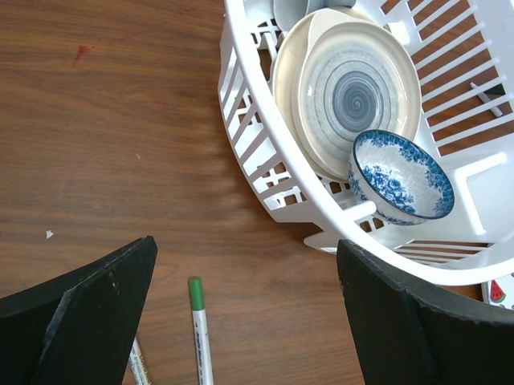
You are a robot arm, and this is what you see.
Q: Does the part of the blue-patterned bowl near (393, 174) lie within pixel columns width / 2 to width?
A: yes
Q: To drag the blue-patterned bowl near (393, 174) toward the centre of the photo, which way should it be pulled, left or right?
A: left
